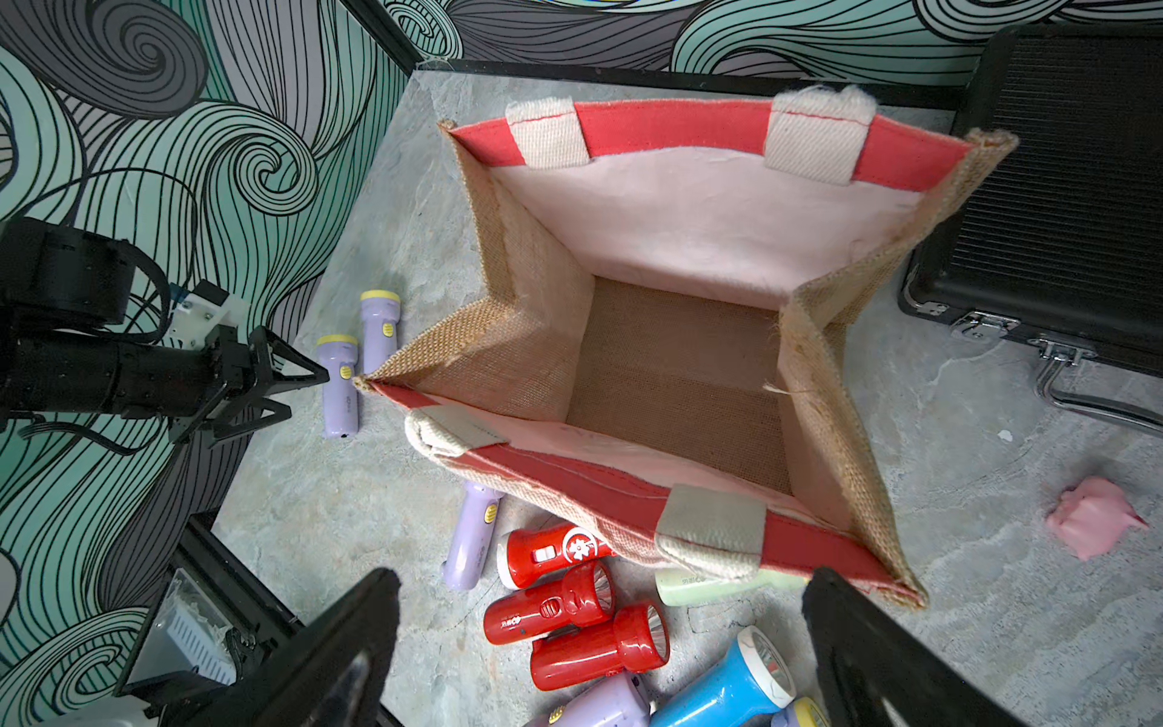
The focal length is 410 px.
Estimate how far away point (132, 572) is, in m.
0.572
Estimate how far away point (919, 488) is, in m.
0.315
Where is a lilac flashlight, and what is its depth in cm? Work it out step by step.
Location: (337, 352)
Endpoints: (337, 334), (337, 437)
Span in pixels = 437 - 334 = 103 px
Real span ≈ 12.6 cm
Distance from the camera = focal length × real span / span in pixels = 410 × 12.6 / 103 = 50.2 cm
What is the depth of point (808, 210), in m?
0.212
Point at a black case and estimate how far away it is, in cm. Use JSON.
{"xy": [1039, 268], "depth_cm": 27.1}
